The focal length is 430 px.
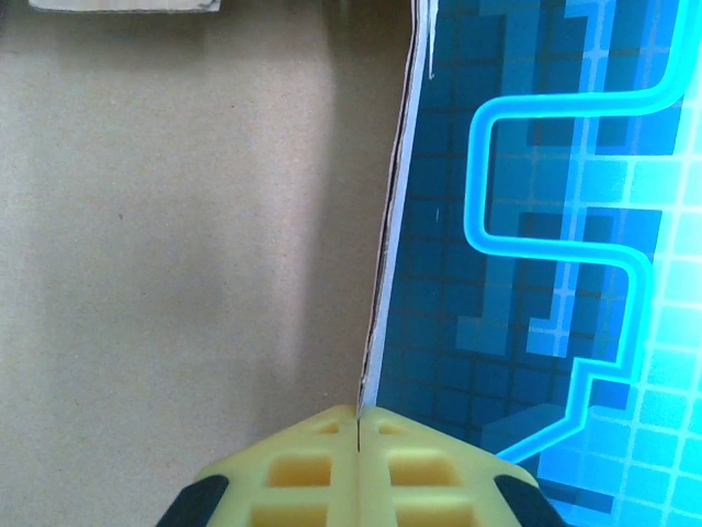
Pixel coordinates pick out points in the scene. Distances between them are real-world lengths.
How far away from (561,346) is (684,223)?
136 millimetres

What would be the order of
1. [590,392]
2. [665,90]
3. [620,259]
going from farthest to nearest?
[590,392] > [620,259] > [665,90]

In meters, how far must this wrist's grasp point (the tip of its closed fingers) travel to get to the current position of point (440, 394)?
0.363

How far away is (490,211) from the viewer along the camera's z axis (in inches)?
14.75

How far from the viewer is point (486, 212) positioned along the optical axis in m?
0.376

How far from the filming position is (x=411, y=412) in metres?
0.450

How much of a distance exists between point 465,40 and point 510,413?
337mm

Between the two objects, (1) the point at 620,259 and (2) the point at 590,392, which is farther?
(2) the point at 590,392

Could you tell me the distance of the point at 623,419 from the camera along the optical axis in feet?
1.226

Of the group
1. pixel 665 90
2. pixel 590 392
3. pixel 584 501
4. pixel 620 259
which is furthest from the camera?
pixel 584 501

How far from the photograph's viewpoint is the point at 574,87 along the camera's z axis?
0.330 meters

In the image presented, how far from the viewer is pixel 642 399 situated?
36.4cm

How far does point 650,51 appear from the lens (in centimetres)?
30.8

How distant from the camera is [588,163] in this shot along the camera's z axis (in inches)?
13.35

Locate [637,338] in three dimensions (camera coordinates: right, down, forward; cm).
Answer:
(23.8, 5.9, 35.5)

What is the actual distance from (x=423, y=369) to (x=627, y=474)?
20.2 cm

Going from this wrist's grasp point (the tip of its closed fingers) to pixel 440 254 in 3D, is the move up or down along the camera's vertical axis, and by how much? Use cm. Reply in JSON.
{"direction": "up", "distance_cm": 4.7}

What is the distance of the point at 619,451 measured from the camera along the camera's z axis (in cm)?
38.1

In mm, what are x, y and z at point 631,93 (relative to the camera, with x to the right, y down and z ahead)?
(209, -130, 318)

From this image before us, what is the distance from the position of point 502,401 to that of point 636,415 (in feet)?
0.363

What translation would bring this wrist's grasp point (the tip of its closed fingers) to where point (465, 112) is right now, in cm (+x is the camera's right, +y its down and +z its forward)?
(9.4, -16.6, 27.0)

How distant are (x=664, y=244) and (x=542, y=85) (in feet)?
0.516

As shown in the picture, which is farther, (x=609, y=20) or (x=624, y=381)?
(x=624, y=381)

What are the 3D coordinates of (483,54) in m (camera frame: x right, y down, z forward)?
(0.106, -0.174, 0.348)

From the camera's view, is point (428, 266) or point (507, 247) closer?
point (507, 247)

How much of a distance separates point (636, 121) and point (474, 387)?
26.5cm
